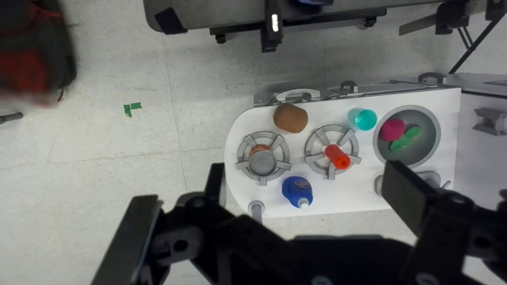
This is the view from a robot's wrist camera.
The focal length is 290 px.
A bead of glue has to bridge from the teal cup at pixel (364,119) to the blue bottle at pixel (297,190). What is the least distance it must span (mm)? 175 mm
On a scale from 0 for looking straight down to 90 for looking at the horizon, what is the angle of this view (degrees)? 15°
